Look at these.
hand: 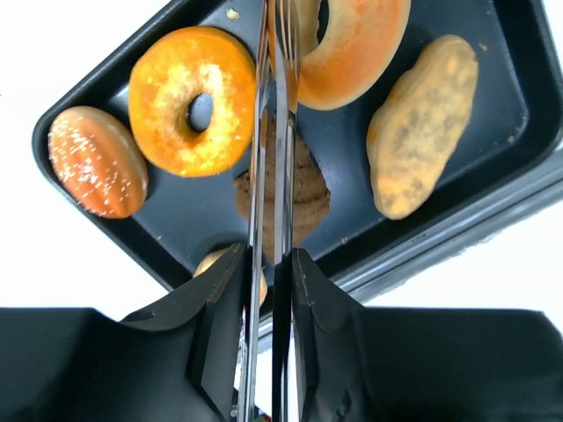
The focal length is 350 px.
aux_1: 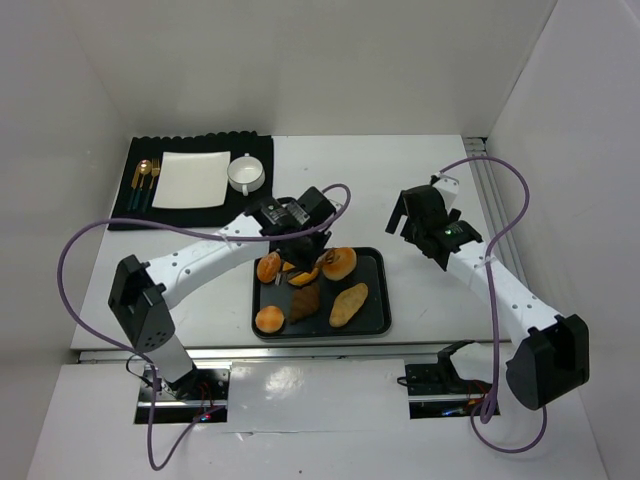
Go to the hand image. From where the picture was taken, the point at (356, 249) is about 30.6 cm away.
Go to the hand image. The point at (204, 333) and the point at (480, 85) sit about 27.2 cm from each other.
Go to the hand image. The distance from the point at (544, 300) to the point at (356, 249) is 21.7 cm.
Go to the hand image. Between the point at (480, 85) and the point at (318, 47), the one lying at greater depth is the point at (480, 85).
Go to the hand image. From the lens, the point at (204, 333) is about 7.9 cm away.
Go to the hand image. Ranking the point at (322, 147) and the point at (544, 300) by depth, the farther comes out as the point at (544, 300).
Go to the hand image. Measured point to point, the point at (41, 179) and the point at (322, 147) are 22.5 cm apart.
